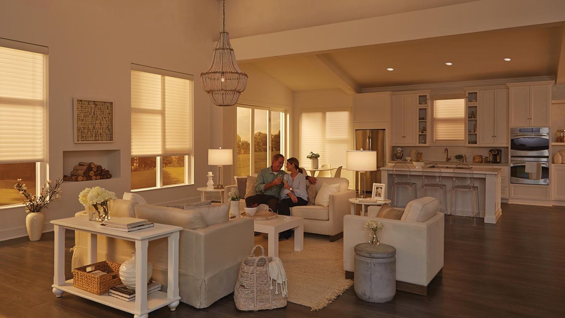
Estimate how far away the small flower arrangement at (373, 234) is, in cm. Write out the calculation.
Edges: (373, 219), (373, 245)
Real size ~ 22.7 cm
Size in pixels = 245 - 219 = 26 px
Focal length ~ 420 px
Depth = focal length * real size / size in pixels = 420 * 22.7 / 26 = 366.7 cm
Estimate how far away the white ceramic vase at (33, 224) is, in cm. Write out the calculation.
Edges: (34, 212), (34, 241)
Real size ~ 38.2 cm
Size in pixels = 241 - 212 = 29 px
Depth = focal length * real size / size in pixels = 420 * 38.2 / 29 = 553.2 cm
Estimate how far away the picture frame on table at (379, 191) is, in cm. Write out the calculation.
Edges: (378, 183), (378, 200)
Real size ~ 23.3 cm
Size in pixels = 200 - 183 = 17 px
Depth = focal length * real size / size in pixels = 420 * 23.3 / 17 = 575.6 cm
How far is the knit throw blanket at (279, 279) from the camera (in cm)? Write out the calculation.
Edges: (271, 257), (285, 298)
Real size ~ 34.0 cm
Size in pixels = sqrt((285 - 271)**2 + (298 - 257)**2) = 43 px
Depth = focal length * real size / size in pixels = 420 * 34.0 / 43 = 332.1 cm
